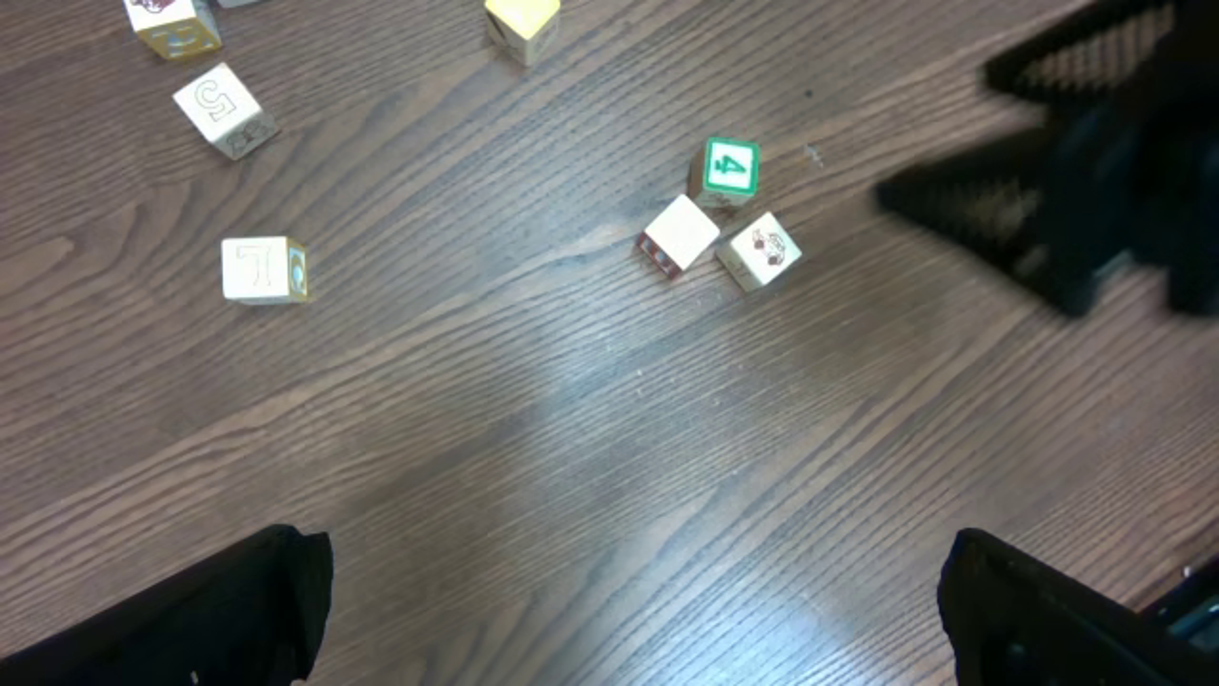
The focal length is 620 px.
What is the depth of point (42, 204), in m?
0.318
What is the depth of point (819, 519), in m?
0.364
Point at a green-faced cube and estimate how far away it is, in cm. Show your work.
Location: (730, 159)
Edge pixels: (691, 170), (757, 176)
Size in the image = √((757 − 691)² + (176 − 170)²) = 66 px
Physical size ≈ 3.6 cm
Depth = focal length × physical size / size in the image = 620 × 3.6 / 66 = 33.8 cm
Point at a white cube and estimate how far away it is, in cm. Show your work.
Location: (218, 103)
Edge pixels: (202, 133), (248, 93)
Size in the image = √((248 − 202)² + (133 − 93)²) = 61 px
Physical size ≈ 3.0 cm
Depth = focal length × physical size / size in the image = 620 × 3.0 / 61 = 30.5 cm
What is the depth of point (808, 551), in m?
0.362
